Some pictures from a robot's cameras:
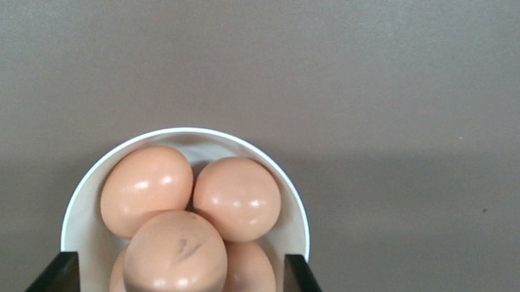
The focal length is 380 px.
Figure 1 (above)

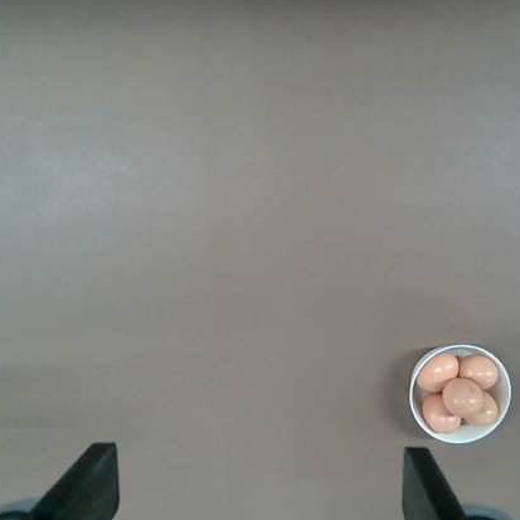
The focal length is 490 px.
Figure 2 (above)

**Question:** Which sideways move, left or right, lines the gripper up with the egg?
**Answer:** Right.

